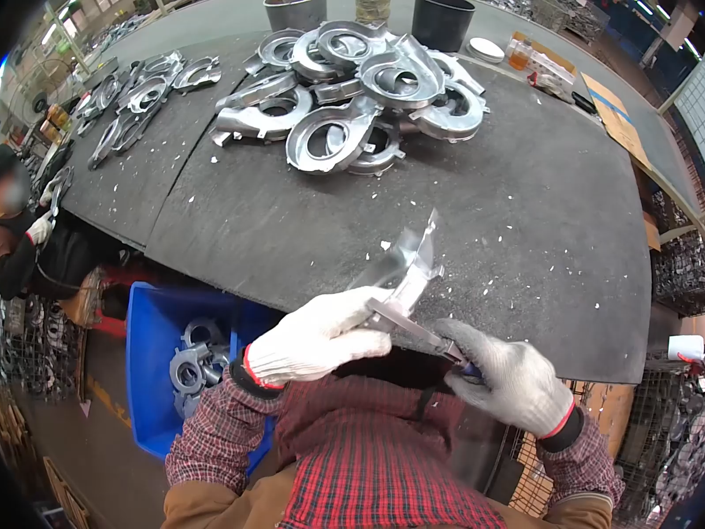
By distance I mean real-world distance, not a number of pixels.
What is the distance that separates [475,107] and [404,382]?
57.0 centimetres

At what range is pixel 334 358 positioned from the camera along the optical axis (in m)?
0.243

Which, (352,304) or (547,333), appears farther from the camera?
(547,333)

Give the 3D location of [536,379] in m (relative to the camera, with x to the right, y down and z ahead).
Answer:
(0.184, 0.117, 0.210)

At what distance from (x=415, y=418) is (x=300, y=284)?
327 millimetres

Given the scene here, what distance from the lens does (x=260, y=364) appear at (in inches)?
9.71

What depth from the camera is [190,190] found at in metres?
0.485

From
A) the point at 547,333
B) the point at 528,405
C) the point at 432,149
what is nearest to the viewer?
the point at 528,405

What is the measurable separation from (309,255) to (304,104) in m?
0.323

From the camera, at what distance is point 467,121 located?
0.402 meters

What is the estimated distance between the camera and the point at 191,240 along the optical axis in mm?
451

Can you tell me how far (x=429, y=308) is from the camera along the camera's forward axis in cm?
41.1

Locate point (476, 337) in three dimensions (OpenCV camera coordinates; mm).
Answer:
(118, 71, 235)

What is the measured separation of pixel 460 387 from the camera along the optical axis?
257mm

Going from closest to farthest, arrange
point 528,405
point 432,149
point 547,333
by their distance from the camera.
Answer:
point 528,405 < point 547,333 < point 432,149

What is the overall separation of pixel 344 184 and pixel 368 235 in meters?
0.106

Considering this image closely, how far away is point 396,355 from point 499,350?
0.324m

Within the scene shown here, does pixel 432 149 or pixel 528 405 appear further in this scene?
pixel 432 149

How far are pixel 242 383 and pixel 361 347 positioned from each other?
132mm

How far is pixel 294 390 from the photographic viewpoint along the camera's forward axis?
1.753 feet

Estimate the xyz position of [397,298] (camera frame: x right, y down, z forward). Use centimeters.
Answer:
(4.2, 3.2, 25.2)

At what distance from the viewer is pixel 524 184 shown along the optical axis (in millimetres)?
467

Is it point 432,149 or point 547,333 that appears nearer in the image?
point 547,333
